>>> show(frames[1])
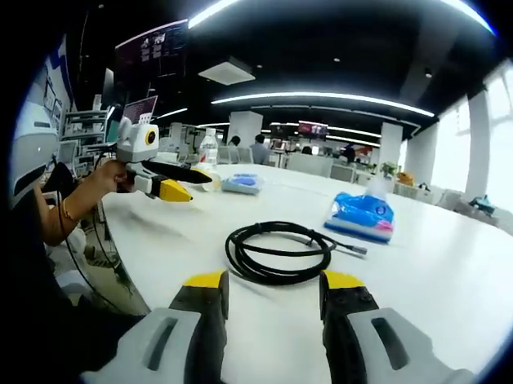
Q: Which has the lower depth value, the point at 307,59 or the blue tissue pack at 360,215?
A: the blue tissue pack at 360,215
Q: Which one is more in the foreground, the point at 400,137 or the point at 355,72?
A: the point at 355,72
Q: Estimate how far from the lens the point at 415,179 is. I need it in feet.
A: 10.8 ft
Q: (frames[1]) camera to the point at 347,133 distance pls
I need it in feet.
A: 15.9 ft
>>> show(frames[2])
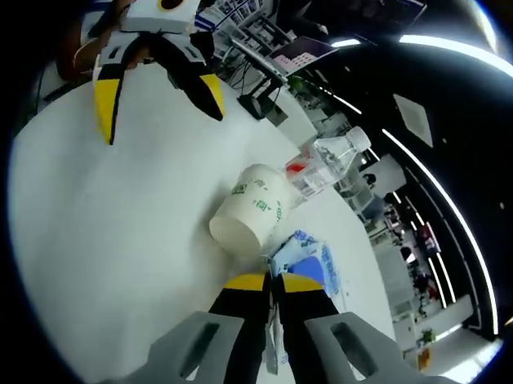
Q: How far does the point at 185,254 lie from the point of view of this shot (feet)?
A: 0.5 ft
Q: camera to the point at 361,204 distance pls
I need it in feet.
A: 8.6 ft
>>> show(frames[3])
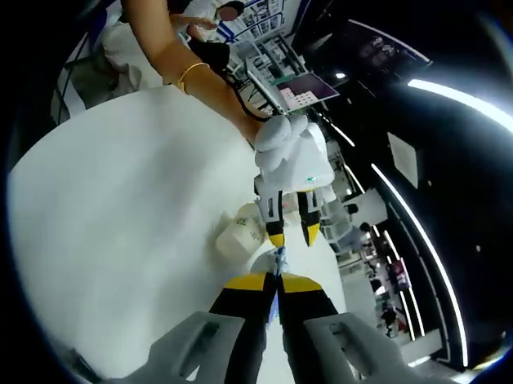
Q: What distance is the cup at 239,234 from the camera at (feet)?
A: 0.8 ft
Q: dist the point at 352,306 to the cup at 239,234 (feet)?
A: 5.5 ft
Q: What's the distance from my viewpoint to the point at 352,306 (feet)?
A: 3.9 ft
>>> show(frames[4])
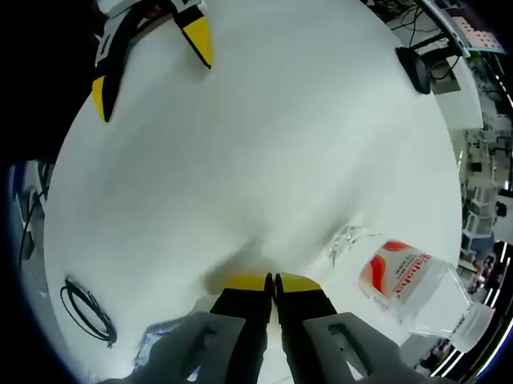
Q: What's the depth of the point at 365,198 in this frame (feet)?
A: 0.6 ft
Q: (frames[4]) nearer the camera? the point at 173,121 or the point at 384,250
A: the point at 384,250
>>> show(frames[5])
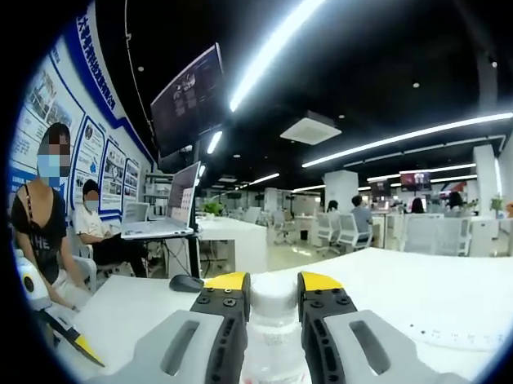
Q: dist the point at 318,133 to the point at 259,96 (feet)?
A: 4.8 ft
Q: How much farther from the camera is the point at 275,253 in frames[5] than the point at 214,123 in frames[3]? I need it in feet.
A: 10.3 ft
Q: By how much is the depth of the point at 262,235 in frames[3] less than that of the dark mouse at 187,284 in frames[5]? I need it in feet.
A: 0.4 ft
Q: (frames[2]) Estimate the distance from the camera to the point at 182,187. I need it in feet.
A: 0.6 ft
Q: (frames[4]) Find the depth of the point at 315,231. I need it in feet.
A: 0.6 ft
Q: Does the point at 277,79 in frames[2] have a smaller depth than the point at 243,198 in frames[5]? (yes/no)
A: yes
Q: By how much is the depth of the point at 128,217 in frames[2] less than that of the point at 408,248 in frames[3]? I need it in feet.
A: 11.1 ft
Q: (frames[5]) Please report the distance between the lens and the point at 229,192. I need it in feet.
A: 17.3 ft
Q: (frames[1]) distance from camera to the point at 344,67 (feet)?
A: 8.2 ft
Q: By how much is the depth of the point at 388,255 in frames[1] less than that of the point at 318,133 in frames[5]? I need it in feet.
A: 10.1 ft
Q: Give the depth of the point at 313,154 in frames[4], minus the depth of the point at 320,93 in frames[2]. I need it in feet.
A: -14.5 ft
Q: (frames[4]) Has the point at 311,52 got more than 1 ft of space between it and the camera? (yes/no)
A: no
